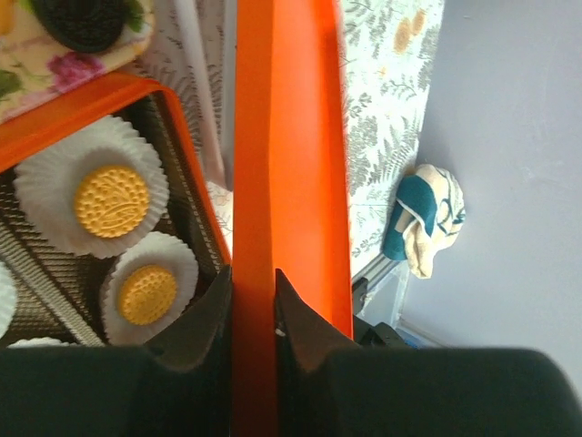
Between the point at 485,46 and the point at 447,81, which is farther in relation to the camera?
the point at 447,81

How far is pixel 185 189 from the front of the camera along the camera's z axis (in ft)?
0.831

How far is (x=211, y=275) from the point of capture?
0.313 meters

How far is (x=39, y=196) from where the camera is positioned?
0.213m

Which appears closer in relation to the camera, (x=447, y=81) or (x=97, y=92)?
(x=97, y=92)

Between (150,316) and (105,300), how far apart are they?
4.9cm

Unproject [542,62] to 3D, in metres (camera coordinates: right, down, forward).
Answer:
(0.351, -0.219, 0.574)

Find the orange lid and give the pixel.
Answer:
[286,137]

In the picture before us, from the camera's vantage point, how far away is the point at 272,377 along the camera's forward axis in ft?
0.334

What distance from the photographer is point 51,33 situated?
7.48 inches

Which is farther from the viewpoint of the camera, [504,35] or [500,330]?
[500,330]

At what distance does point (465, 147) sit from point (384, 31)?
31.5 centimetres

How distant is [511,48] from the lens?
589mm

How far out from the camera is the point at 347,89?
43.8cm

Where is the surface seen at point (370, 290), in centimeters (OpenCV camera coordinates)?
(13.9, 12.9, 70.6)

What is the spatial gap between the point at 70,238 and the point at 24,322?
0.198 feet

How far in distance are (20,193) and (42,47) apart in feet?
0.254

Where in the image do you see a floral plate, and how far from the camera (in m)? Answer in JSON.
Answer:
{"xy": [11, 64], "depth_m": 0.185}

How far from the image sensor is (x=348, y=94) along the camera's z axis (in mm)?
441
